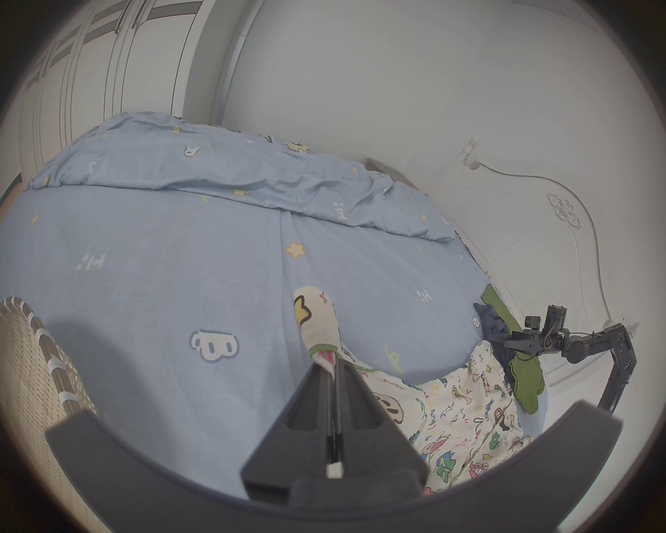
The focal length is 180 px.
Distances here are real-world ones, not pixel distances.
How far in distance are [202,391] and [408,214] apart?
66.6 cm

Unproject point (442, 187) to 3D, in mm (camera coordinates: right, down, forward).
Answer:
(784, -555, 1098)

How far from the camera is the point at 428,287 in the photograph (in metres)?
0.425

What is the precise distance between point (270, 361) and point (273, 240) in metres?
0.197

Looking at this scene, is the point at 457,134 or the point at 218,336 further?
the point at 457,134

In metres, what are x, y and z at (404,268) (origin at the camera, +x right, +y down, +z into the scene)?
(0.181, 0.007, 0.430)

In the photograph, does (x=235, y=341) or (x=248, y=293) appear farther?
(x=248, y=293)

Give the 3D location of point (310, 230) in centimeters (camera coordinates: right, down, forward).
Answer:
(-4.6, -7.4, 36.7)

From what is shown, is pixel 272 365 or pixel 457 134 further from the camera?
pixel 457 134

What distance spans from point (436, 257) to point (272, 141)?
771mm

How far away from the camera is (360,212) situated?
46.6cm

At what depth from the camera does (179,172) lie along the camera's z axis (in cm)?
26.8

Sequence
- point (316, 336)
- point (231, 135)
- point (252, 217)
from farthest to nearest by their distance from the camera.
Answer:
point (231, 135) > point (252, 217) > point (316, 336)

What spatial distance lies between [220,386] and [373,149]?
1.672 metres

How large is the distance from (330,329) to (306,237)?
279mm

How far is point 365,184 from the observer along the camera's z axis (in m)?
0.534

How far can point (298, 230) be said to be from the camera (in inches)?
13.80

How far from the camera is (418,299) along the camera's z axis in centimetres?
37.3

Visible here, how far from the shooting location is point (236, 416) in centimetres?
12.9

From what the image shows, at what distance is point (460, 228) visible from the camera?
98.3 cm

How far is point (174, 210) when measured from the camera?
0.804 ft

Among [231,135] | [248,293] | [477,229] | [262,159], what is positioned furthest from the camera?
[477,229]

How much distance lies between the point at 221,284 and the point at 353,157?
4.878 ft
